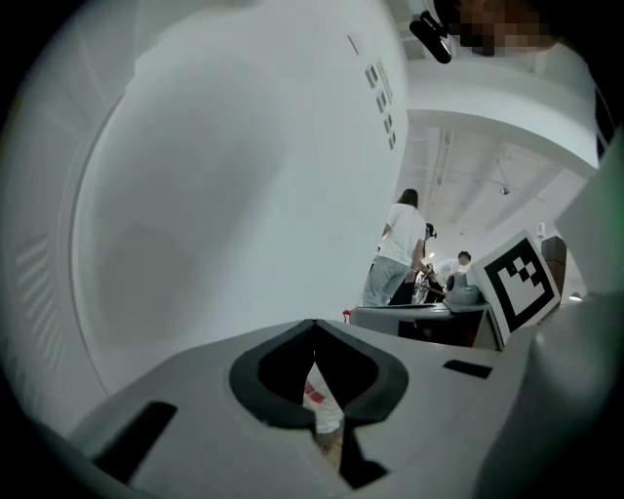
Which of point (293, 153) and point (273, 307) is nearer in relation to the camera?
point (293, 153)

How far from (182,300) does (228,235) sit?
0.128 meters

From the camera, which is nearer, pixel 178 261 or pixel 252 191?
pixel 178 261

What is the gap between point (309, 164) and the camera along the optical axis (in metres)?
0.302

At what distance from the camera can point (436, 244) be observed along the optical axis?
4819mm

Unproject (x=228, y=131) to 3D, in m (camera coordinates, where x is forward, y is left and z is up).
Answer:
(0.161, 0.117, 0.168)

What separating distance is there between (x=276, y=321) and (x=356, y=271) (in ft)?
1.803

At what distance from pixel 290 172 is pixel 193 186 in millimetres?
175

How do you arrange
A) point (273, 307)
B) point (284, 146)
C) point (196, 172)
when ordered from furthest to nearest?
1. point (273, 307)
2. point (284, 146)
3. point (196, 172)

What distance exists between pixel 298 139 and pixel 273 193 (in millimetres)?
126

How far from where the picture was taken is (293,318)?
1.433 feet

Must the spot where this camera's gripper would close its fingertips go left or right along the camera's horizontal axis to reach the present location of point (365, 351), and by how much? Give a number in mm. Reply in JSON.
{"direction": "right", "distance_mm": 19}

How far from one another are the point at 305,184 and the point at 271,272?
20.8cm

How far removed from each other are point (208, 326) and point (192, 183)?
24.1 cm

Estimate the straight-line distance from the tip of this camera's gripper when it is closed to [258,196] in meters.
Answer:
0.215

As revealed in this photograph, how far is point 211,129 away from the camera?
0.143m

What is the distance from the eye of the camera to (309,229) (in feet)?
1.218

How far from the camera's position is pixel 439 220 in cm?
432.2

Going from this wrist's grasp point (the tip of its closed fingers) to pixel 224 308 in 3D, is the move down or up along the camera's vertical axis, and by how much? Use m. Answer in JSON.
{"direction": "down", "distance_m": 0.060}

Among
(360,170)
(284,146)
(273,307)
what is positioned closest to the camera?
(284,146)

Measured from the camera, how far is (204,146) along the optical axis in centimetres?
14.7

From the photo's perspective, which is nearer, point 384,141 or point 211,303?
point 211,303

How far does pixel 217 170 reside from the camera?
0.173m

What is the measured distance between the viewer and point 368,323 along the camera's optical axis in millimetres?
135

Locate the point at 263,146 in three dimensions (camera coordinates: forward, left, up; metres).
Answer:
(0.212, 0.078, 0.170)

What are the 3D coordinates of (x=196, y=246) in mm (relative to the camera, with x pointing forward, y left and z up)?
(182, 165, 3)

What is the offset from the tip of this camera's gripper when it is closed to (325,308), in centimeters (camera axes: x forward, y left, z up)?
(50.7, -5.6, -21.1)
